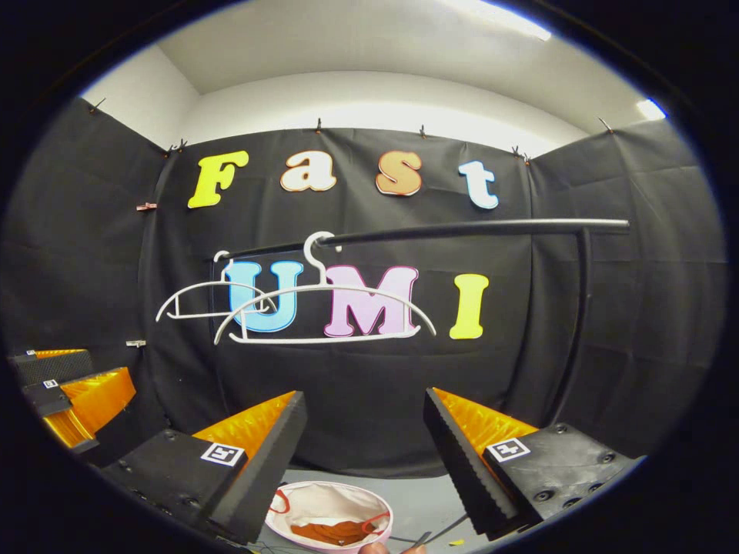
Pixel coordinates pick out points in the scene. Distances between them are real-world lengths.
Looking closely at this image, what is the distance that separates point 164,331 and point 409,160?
1360 mm

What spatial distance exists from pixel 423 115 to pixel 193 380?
1972 mm

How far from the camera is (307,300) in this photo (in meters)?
0.87

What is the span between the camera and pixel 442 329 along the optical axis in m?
0.92

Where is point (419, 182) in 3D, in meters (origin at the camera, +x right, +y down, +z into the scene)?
(0.218, -0.460, 0.975)

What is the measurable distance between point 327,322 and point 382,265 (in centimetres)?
31.6

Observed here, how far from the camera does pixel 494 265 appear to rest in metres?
0.97

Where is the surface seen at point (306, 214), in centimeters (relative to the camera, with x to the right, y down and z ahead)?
(-24.4, -28.0, 91.7)

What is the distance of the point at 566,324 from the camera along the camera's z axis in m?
0.81

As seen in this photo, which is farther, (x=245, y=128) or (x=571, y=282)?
(x=245, y=128)

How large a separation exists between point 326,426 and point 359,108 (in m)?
1.81

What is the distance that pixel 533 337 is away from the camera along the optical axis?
0.92 metres

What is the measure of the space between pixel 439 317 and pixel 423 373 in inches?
10.32

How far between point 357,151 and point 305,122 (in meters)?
0.42

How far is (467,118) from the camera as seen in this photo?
3.998 ft

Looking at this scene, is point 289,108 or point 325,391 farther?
point 289,108

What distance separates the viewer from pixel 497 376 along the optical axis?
3.065 feet

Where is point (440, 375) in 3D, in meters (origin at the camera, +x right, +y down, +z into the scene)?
(0.292, 0.452, 0.898)

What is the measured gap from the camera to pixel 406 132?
1.00m

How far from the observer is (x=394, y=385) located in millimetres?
871
